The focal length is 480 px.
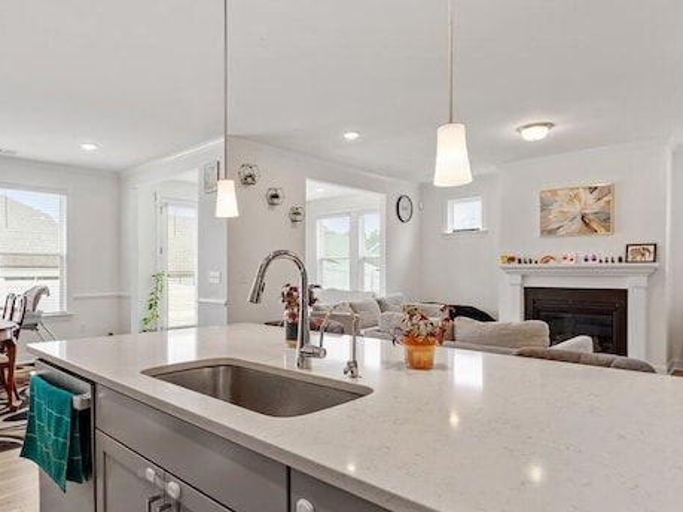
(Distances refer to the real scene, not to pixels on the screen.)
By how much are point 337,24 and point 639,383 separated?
2.31 meters

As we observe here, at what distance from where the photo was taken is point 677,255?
6.03 m

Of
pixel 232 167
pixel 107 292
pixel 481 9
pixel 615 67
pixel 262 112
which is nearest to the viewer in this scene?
pixel 481 9

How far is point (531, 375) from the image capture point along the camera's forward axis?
1618 mm

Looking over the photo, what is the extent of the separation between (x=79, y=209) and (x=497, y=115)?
524 cm

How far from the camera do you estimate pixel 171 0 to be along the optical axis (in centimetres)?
244

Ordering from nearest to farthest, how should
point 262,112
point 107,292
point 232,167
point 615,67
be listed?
1. point 615,67
2. point 262,112
3. point 232,167
4. point 107,292

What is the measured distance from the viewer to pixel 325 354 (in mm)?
1739

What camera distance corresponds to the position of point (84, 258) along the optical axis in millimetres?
6172

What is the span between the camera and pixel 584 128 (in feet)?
16.6

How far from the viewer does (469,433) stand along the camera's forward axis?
1031mm

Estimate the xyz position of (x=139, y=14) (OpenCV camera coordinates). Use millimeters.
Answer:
(-1108, -1316, 2533)

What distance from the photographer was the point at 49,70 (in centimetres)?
316

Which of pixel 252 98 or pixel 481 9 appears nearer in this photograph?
pixel 481 9

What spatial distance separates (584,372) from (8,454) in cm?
339

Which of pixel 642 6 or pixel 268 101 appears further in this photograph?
pixel 268 101

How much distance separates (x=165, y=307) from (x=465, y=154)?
5.81m

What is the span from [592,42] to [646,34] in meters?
0.28

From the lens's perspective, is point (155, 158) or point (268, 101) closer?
point (268, 101)

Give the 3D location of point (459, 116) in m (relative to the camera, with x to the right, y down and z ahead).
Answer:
(1.05, -1.26, 4.51)

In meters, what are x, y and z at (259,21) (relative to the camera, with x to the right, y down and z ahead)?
(-0.47, -1.32, 2.69)

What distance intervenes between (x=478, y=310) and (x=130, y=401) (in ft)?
20.7

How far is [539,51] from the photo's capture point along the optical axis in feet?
10.7
